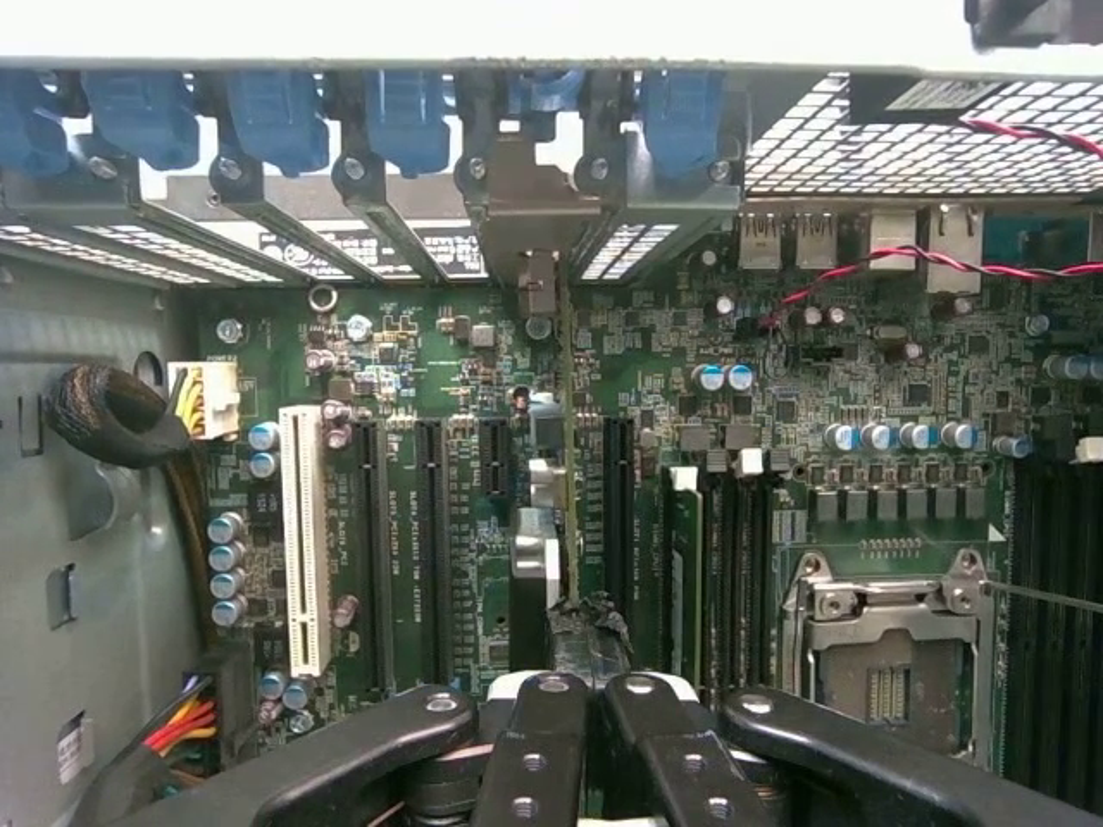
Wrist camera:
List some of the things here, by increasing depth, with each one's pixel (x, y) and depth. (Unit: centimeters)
- blue plastic clip: [278, 119]; 9.9 cm
- blue plastic clip: [150, 116]; 9.9 cm
- blue plastic clip: [681, 114]; 10.1 cm
- blue plastic clip: [407, 126]; 10.2 cm
- black braided cable: [107, 414]; 16.1 cm
- white power connector: [207, 402]; 20.0 cm
- white PCI slot: [300, 428]; 21.1 cm
- blue capacitor: [264, 436]; 21.7 cm
- blue capacitor: [262, 464]; 21.7 cm
- blue capacitor: [230, 555]; 21.7 cm
- blue capacitor: [226, 612]; 21.8 cm
- blue capacitor: [226, 528]; 21.8 cm
- black memory slot: [371, 440]; 21.9 cm
- blue capacitor: [740, 378]; 22.0 cm
- black memory slot: [429, 436]; 22.2 cm
- black memory slot: [617, 433]; 22.3 cm
- black memory slot: [495, 445]; 22.3 cm
- green motherboard: [717, 440]; 22.8 cm
- black memory slot: [1074, 786]; 24.1 cm

